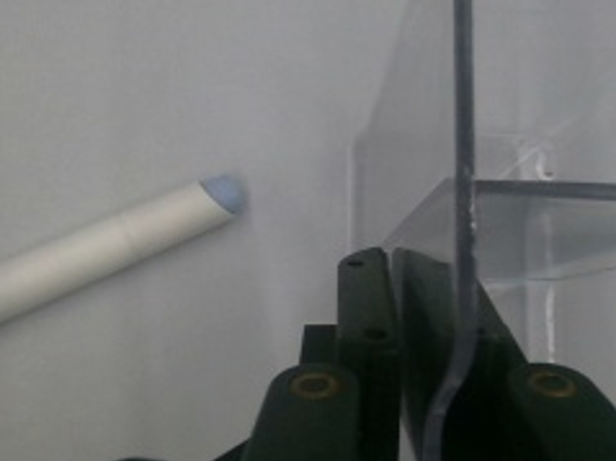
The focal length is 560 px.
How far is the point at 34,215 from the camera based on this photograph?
0.472 ft

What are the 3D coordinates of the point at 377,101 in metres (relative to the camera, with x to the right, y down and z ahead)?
(0.021, -0.039, 0.171)

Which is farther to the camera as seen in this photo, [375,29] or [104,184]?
[375,29]

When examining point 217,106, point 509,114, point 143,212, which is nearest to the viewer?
point 143,212

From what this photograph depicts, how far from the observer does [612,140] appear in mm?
190

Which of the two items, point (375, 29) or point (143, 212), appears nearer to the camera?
point (143, 212)

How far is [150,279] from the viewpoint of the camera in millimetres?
147

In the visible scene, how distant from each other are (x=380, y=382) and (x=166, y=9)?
5.17 inches

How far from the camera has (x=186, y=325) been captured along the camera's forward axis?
14.7cm

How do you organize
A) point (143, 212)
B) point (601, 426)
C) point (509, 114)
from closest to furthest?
point (601, 426) → point (143, 212) → point (509, 114)

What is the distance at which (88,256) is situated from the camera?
13.5 cm

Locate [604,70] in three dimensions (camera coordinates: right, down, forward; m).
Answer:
(0.105, -0.056, 0.194)

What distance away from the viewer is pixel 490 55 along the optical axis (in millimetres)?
184

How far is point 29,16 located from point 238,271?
8.6 cm

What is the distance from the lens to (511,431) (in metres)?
0.065

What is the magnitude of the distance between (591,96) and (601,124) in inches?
0.41

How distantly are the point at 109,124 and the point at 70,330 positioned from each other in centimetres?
5.4

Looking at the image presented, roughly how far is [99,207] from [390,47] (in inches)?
3.89

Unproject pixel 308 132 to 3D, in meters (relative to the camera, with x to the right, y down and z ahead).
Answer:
(0.000, -0.028, 0.165)

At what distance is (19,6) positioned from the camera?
153 mm

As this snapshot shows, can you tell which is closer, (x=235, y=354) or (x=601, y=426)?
(x=601, y=426)

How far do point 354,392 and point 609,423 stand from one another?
29 mm

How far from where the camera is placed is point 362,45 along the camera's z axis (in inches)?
6.87
